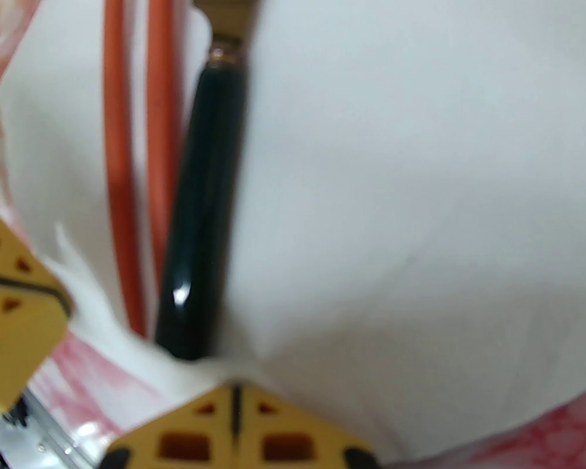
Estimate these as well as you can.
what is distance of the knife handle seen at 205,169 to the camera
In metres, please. ~0.078 metres
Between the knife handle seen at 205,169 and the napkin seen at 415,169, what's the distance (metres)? ~0.042 metres
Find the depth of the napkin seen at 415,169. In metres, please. ~0.063 metres
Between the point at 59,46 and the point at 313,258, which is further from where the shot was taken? the point at 59,46
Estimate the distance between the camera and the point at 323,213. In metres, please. ~0.074 metres
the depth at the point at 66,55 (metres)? ~0.110 metres
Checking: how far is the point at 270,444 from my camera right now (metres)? ~0.070 metres
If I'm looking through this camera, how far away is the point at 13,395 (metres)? ~0.081 metres
